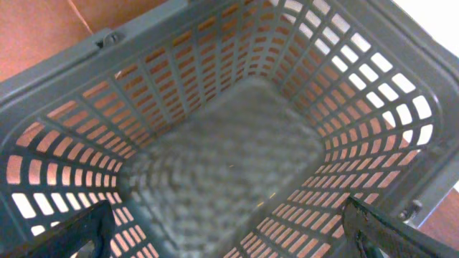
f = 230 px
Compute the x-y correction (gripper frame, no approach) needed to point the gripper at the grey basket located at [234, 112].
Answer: Right: 0.009 meters, then down: 0.103 meters
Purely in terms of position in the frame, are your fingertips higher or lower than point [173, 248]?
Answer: Higher
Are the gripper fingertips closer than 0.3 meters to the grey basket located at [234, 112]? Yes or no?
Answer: No
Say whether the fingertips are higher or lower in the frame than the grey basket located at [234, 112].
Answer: Lower
